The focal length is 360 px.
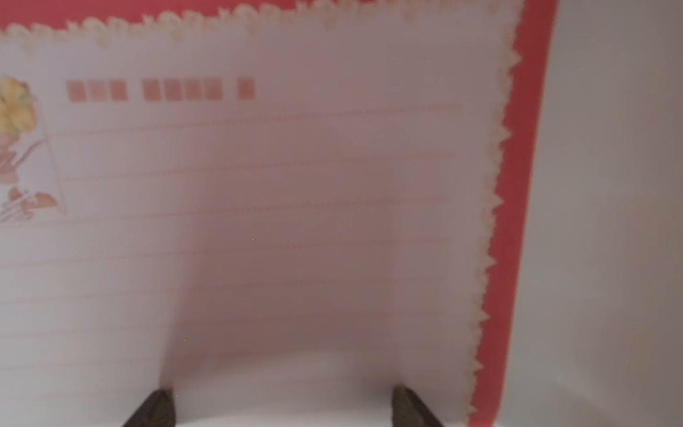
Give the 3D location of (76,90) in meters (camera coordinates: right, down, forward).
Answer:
(-0.054, -0.024, 0.065)

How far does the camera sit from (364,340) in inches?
3.74

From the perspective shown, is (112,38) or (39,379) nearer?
(112,38)

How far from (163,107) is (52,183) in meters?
0.030

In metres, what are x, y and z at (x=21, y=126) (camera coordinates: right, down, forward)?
(-0.067, -0.017, 0.065)

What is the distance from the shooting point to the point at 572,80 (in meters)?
0.082

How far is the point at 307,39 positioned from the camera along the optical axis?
0.071 metres

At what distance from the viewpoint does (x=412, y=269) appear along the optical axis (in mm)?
91

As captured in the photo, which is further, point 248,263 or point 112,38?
point 248,263

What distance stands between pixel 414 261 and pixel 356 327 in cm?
2.2

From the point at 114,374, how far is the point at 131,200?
0.047m

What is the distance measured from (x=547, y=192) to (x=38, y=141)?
0.113 metres

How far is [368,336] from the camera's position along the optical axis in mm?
95

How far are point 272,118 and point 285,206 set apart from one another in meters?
0.019

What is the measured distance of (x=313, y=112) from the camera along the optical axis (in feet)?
0.250

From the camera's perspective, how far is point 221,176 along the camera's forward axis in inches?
3.02

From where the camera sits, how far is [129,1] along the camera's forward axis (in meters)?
0.062

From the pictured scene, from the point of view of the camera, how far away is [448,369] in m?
0.101

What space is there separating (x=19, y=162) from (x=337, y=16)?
7.4 cm

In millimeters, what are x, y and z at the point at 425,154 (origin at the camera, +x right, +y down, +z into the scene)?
(18, -12, 83)
